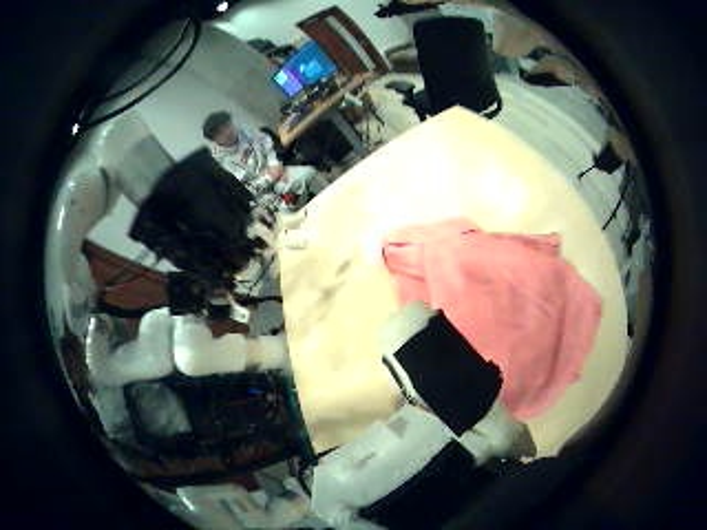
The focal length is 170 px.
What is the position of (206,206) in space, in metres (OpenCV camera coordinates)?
(-0.147, -0.057, 0.136)

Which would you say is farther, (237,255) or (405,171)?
(405,171)

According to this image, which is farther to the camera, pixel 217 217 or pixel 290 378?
pixel 290 378

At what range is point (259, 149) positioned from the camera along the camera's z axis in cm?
105.0

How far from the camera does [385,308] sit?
0.969ft

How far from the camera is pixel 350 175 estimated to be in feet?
1.569

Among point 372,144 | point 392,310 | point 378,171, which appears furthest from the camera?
point 372,144

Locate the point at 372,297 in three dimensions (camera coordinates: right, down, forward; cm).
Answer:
(4.8, 7.1, 31.8)

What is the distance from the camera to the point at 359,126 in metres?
1.923

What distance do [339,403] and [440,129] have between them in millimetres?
709

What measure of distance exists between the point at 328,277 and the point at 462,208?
32.4cm

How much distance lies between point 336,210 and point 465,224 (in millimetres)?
323

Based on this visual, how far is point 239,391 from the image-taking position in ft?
1.951

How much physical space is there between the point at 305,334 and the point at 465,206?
1.460 feet

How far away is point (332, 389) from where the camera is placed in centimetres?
29.8

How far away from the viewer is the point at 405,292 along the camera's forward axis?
0.255 metres

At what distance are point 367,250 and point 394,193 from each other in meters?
0.149

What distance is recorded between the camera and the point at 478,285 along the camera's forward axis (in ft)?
0.599

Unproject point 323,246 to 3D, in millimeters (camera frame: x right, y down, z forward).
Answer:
(-64, -38, 443)

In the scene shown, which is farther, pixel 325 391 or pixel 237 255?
pixel 325 391

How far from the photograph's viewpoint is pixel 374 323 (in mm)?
298

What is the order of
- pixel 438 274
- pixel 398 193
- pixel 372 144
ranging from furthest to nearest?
1. pixel 372 144
2. pixel 398 193
3. pixel 438 274

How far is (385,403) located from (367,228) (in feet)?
1.168
